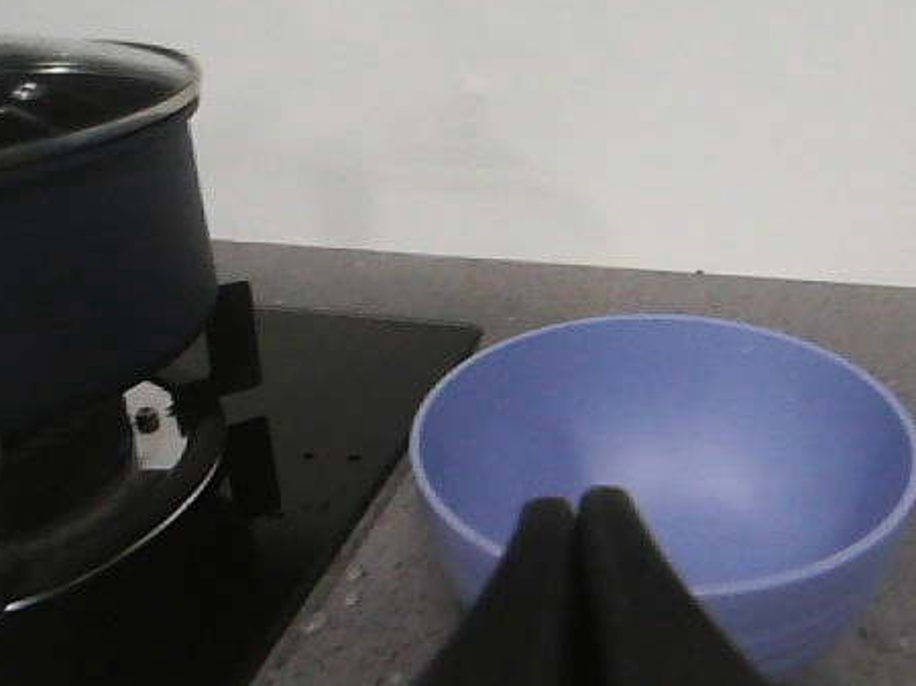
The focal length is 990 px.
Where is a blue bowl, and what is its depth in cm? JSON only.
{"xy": [670, 471], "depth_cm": 36.1}
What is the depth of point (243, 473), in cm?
39.6
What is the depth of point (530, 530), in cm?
10.1
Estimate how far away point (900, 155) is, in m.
0.560
